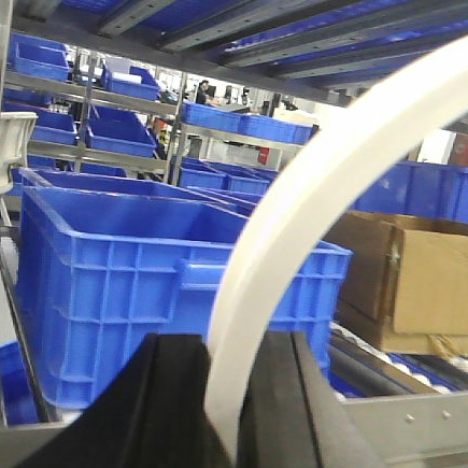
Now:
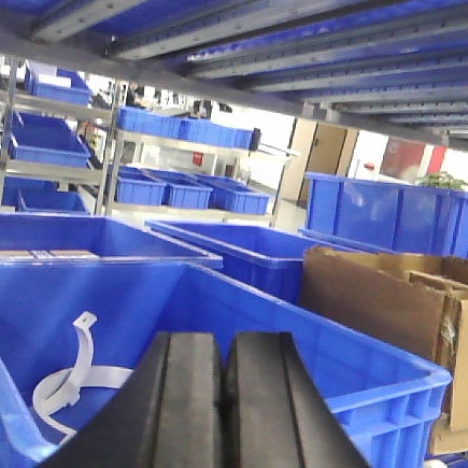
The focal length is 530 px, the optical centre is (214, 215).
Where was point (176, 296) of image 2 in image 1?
[194, 228]
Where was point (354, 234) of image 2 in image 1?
[370, 205]
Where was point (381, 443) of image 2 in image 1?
[290, 284]
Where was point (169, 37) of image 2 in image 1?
[201, 30]
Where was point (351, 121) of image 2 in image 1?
hidden
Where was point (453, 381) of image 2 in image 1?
[398, 293]
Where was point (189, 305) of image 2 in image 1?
[202, 233]
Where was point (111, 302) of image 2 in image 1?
[144, 228]
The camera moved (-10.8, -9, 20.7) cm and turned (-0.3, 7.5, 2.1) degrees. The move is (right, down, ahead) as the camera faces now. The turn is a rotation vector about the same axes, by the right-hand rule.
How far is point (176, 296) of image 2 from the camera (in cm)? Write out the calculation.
Match in image 1: (194, 228)
Lens distortion: small
Without the rotation = (194, 228) rotated by (0.3, -7.5, -2.1) degrees = (124, 227)
Parallax in y = 227 - 296 = -69 px
Pixels from centre = 227 - 215 = 12 px
Depth = (focal length * move down - pixels from centre * move ahead) / parallax = (530 * (-9) - 12 * 20.7) / (-69) = (-4770 - 248.4) / (-69) = -5018.4 / (-69) = 72.7 cm
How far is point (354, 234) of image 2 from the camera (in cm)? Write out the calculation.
Match in image 1: (370, 205)
Lens distortion: small
Without the rotation = (370, 205) rotated by (0.3, -7.5, -2.1) degrees = (297, 198)
Parallax in x = 297 - 354 = -57 px
Pixels from centre = 297 - 214 = 83 px
Depth = (focal length * move right - pixels from centre * move ahead) / parallax = (530 * (-10.8) - 83 * 20.7) / (-57) = (-5724 - 1718.1) / (-57) = -7442.1 / (-57) = 130.6 cm
